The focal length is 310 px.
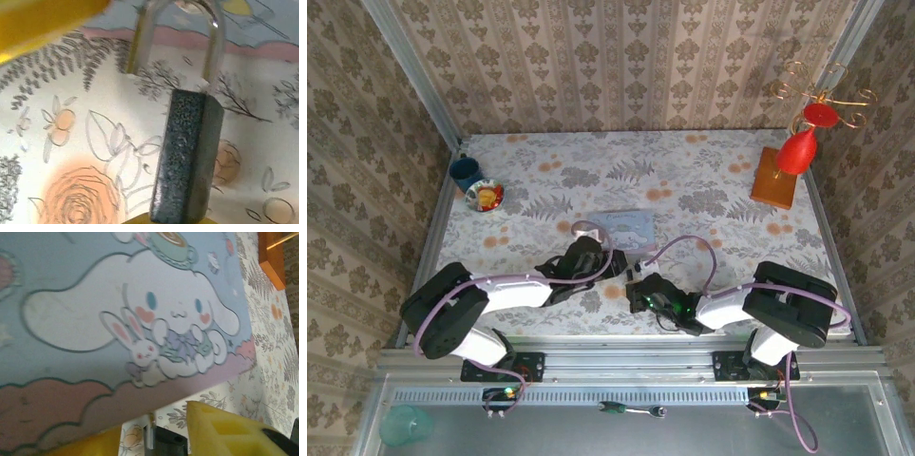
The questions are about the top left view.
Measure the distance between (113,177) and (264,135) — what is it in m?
0.059

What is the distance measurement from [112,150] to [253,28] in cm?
7.0

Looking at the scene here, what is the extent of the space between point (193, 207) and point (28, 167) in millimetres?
97

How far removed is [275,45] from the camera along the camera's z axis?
10.6 cm

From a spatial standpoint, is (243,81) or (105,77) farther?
(105,77)

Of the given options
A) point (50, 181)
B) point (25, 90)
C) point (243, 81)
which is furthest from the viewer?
point (25, 90)

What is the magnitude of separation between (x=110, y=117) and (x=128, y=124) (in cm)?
1.0

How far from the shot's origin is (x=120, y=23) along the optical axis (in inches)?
5.33

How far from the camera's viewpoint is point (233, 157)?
105 mm

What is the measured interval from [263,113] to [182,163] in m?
0.049

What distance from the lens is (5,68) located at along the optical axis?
0.178 meters

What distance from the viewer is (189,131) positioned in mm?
71

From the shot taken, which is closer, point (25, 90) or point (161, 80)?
point (161, 80)

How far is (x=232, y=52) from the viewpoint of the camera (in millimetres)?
120

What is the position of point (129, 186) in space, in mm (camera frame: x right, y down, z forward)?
(-7, 28, 118)

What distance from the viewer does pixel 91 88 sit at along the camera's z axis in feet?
0.476

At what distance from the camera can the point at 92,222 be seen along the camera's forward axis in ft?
0.393

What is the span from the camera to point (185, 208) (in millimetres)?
70

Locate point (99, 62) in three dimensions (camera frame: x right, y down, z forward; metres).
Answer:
(-0.023, -0.023, 0.149)

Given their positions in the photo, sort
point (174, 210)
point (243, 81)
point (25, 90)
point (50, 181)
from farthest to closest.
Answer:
point (25, 90) → point (50, 181) → point (243, 81) → point (174, 210)

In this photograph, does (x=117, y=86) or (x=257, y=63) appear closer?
(x=257, y=63)

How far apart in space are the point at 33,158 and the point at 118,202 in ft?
0.169

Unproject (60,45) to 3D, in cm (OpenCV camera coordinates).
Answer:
(-4.6, -3.5, 16.5)
